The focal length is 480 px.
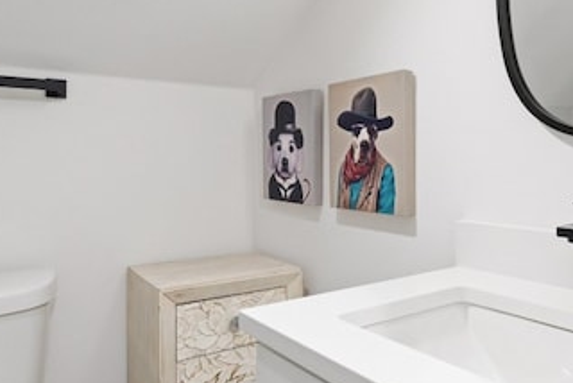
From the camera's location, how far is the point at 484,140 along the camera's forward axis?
98cm

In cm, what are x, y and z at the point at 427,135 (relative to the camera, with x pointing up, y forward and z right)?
(13, 109, 32)

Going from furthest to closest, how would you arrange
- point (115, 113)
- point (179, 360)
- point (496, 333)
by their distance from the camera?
point (115, 113), point (179, 360), point (496, 333)

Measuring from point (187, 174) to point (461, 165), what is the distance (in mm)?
921

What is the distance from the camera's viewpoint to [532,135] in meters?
0.90

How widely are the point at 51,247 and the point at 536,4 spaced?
1.36 meters

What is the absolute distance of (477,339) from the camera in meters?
0.83

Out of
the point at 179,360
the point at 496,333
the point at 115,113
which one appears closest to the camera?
the point at 496,333

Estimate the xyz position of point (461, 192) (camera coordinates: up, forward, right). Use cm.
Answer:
(0, 102, 37)

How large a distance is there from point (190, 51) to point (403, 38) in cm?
67

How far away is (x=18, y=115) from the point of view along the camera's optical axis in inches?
52.6

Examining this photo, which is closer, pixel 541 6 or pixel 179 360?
pixel 541 6

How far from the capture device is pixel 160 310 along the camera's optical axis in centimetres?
123

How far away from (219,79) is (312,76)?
0.37 meters

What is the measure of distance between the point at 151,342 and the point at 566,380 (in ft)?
3.16

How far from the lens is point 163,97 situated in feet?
5.10

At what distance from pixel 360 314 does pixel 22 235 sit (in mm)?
1061

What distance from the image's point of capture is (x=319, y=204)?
1.40 meters

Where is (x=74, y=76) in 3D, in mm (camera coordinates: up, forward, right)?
(343, 1409, -626)

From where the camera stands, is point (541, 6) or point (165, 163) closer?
point (541, 6)

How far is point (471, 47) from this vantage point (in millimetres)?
995

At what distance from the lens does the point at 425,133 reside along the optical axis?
1.09m
